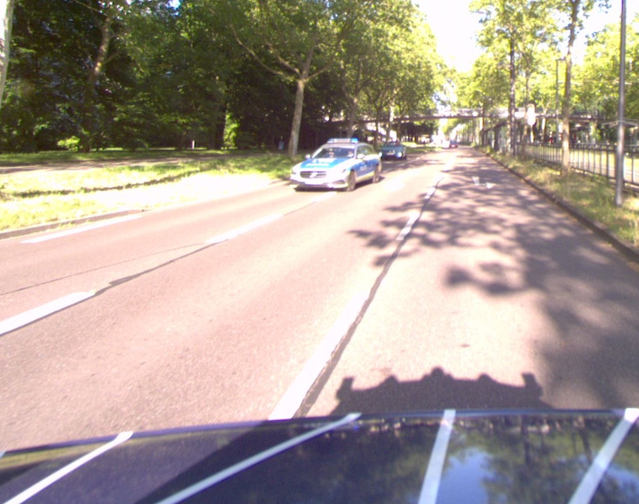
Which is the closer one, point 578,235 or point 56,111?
point 578,235

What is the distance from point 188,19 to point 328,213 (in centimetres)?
3408

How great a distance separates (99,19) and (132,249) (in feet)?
82.7

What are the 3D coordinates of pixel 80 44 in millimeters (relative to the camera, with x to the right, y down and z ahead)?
(-11523, -10476, 29105)

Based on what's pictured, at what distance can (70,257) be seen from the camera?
373 inches

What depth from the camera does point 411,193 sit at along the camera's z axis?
53.2 ft

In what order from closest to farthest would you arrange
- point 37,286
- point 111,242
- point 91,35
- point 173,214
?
1. point 37,286
2. point 111,242
3. point 173,214
4. point 91,35

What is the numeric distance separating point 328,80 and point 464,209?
1719 inches

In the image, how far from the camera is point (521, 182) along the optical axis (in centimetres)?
1773

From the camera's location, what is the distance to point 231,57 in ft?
140

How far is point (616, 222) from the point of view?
26.5ft

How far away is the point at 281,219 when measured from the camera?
41.0 ft

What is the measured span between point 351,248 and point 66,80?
25.3 metres

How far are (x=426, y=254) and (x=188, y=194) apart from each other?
424 inches

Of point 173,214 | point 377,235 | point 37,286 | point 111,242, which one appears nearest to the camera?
point 37,286

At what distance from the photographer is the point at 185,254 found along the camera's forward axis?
925 centimetres

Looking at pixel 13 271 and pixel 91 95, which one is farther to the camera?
pixel 91 95

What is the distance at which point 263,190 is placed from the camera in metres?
19.5

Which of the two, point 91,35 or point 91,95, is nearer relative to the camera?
point 91,95

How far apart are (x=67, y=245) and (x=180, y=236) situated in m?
1.71

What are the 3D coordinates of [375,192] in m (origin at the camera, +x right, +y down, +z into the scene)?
(1.85, -1.84, 17.19)

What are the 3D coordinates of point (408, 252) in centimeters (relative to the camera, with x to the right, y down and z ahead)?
(139, 2, 819)

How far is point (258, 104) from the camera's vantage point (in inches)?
1915
